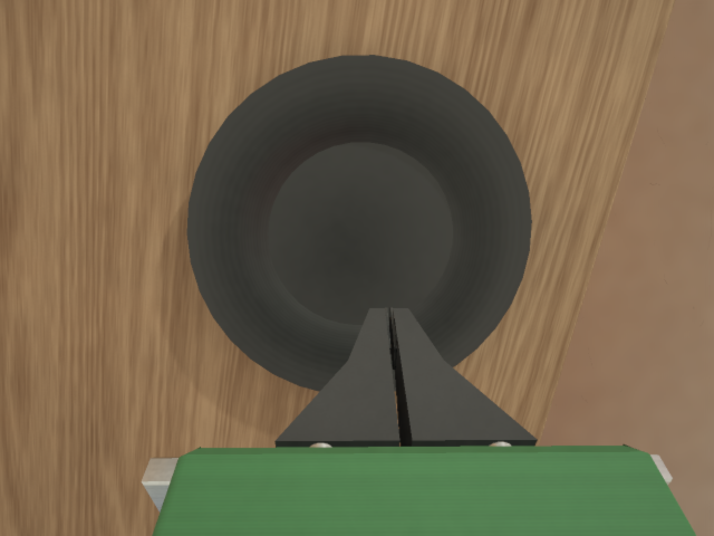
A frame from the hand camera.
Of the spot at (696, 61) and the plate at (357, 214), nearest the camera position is the plate at (357, 214).
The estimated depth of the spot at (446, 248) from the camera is 22.2 cm.
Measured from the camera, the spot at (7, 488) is 24.8 cm away.
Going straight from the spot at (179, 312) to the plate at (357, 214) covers 10.6 cm.
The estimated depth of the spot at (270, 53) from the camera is 19.8 cm.
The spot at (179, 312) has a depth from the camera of 22.7 cm.
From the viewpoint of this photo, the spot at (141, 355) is 23.2 cm away.
